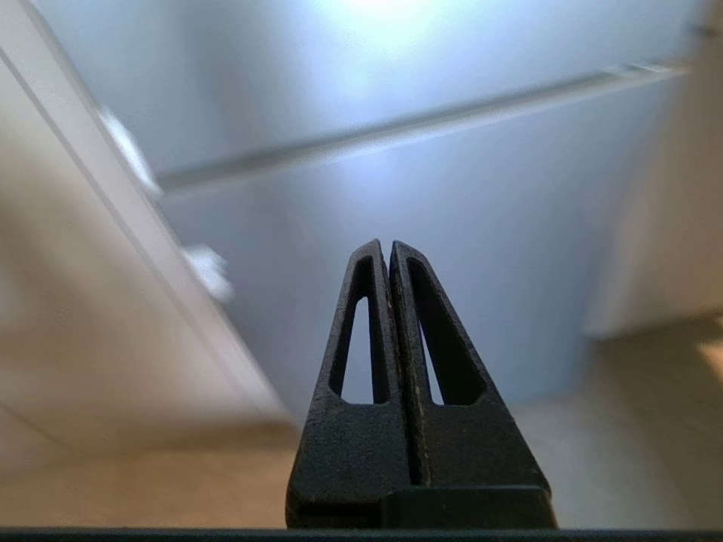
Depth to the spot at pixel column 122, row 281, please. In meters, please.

0.742 meters

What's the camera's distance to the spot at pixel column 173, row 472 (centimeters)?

113.1 centimeters

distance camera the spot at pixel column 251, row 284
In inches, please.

26.4 inches

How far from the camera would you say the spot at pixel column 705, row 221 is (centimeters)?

83.7 centimeters

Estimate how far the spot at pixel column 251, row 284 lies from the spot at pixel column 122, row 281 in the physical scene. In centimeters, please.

23.1 centimeters

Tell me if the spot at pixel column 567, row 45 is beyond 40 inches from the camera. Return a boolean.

False

